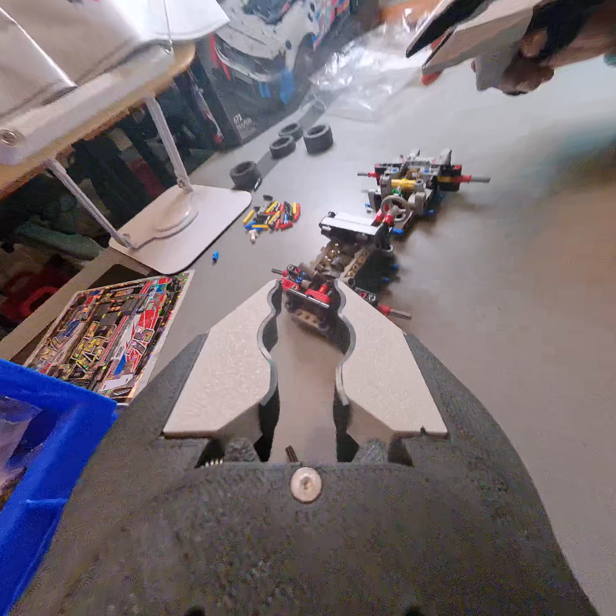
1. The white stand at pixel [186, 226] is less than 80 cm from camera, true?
yes
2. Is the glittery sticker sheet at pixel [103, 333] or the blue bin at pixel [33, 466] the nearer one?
blue bin
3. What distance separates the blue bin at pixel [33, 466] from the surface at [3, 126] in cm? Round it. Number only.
26
